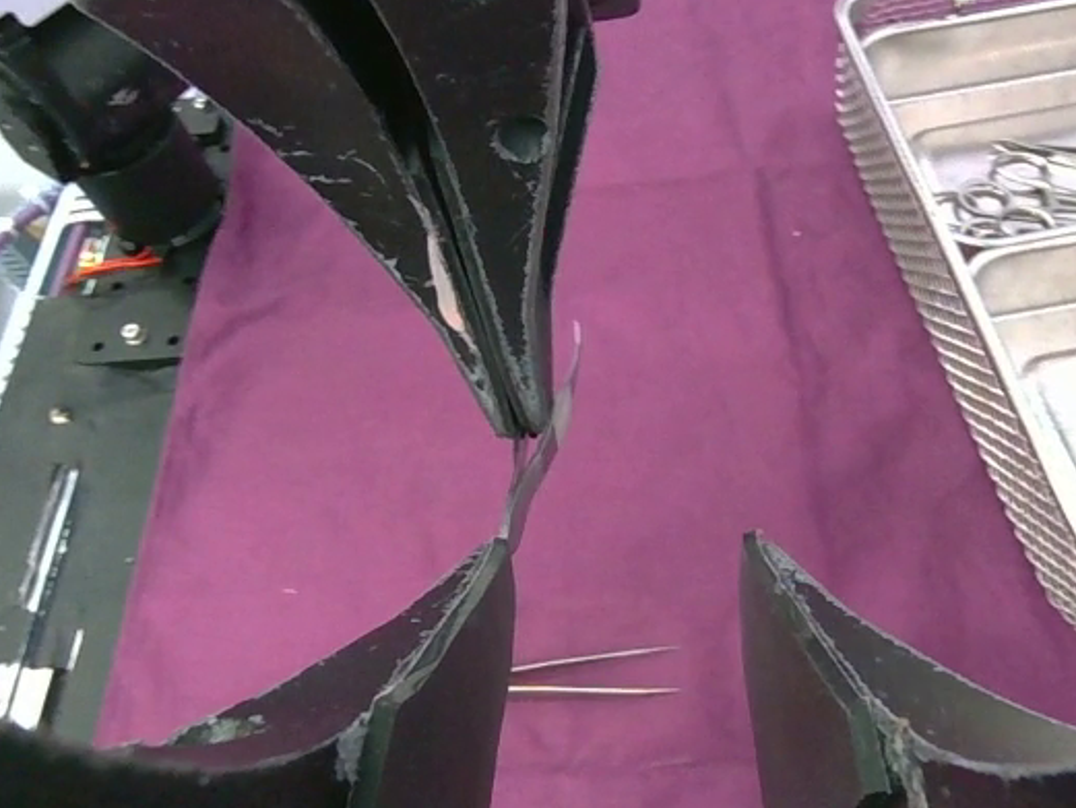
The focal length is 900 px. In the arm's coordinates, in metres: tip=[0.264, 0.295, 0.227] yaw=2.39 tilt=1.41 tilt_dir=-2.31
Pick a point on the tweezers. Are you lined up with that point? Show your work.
Tweezers: at (622, 654)
Spot straight below the gripper: (656, 789)
Error right in the picture ~ -0.013 m
Error up in the picture ~ 0.052 m
Picture right, in the arm's axes = (cos(yaw), sin(yaw)) = (cos(2.39), sin(2.39)) = (-0.731, 0.683)
Picture up, in the arm's axes = (-sin(yaw), cos(yaw)) = (-0.683, -0.731)
Move = error right * picture right + error up * picture up = -0.013 * (-0.731, 0.683) + 0.052 * (-0.683, -0.731) = (-0.026, -0.047) m
Goal = tip + move = (0.264, 0.295) + (-0.026, -0.047) = (0.238, 0.248) m
Length of the move = sqrt((-0.026)**2 + (-0.047)**2) = 0.054 m
Lined up (within 0.02 m)? 0.054 >= 0.02, so no
